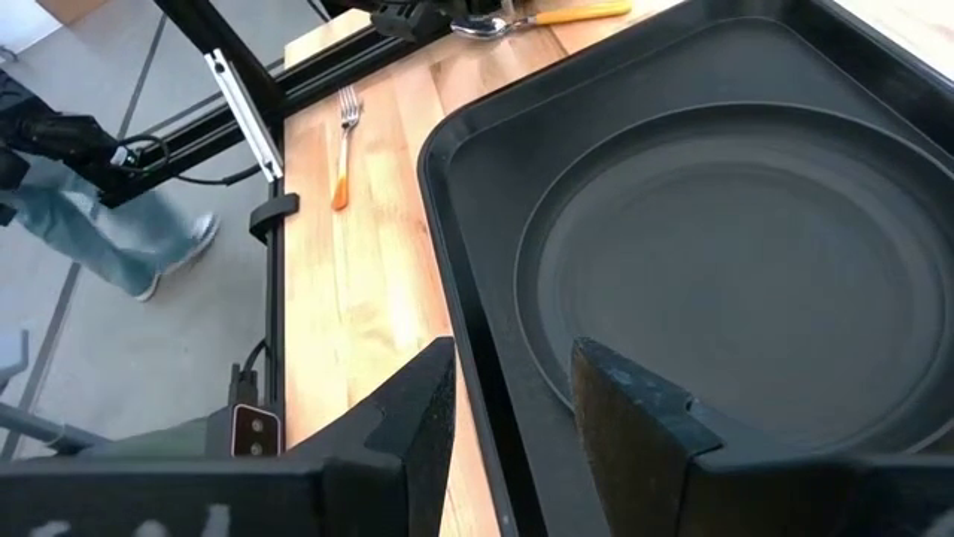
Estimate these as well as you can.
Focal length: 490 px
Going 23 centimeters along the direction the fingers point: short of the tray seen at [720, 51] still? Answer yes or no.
Yes
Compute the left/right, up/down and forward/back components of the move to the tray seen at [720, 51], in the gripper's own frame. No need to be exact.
Using the gripper's own axes, the move from the fingertips to the tray seen at [720, 51] is 20 centimeters to the right, 9 centimeters up and 36 centimeters forward.
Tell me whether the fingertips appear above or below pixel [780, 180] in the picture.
In the picture, the fingertips are below pixel [780, 180].
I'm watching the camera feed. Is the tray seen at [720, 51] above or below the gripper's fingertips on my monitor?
The tray seen at [720, 51] appears above the gripper's fingertips in the camera image.
